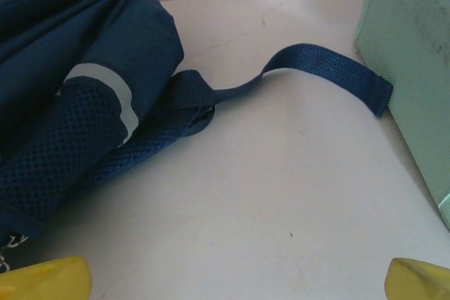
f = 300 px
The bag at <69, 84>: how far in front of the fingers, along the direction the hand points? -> 8.4 centimeters.
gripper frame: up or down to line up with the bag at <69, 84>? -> Up.
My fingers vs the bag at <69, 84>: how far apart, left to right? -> Left: 8.6 centimeters.
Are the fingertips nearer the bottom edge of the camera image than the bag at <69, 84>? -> Yes.
